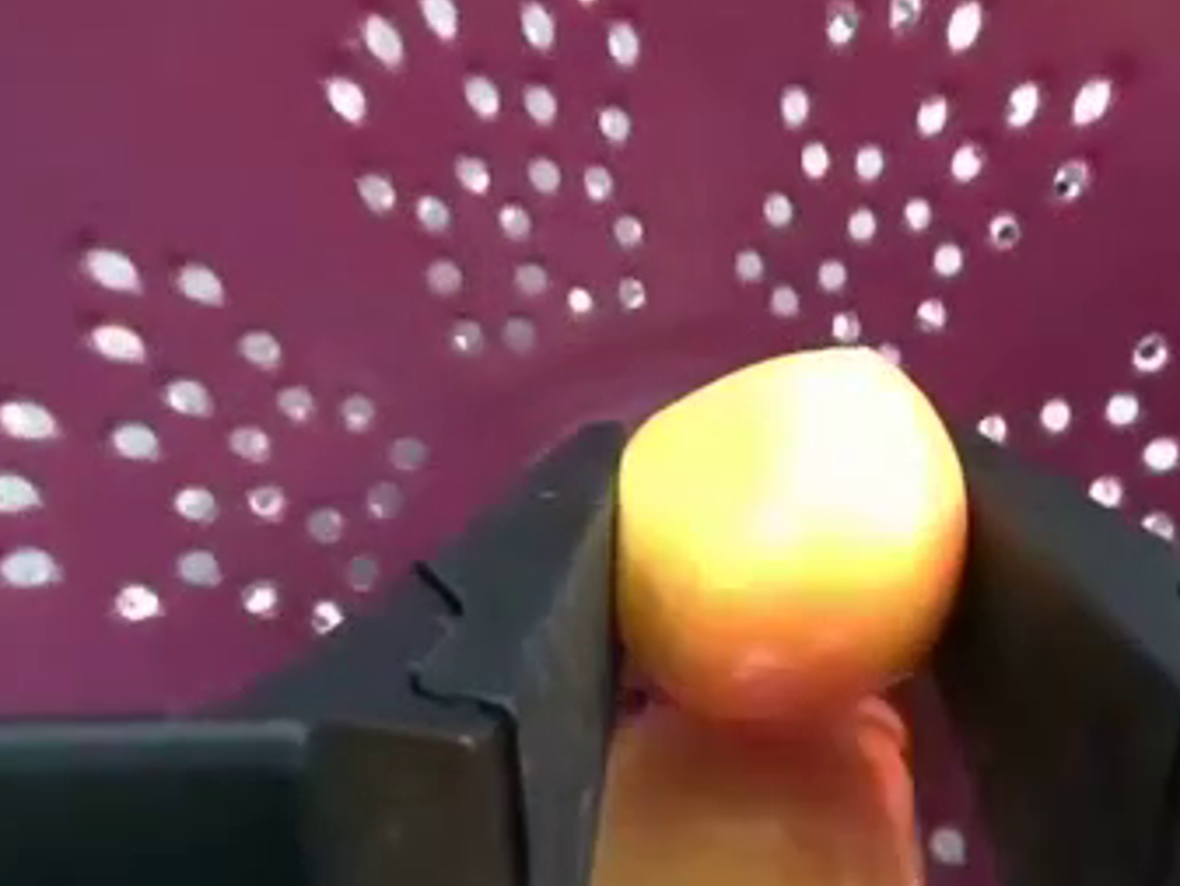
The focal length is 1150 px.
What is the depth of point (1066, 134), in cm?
12.1
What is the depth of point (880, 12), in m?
0.121
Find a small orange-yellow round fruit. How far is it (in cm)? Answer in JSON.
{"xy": [796, 520], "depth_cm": 8.5}
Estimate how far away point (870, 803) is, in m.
0.098
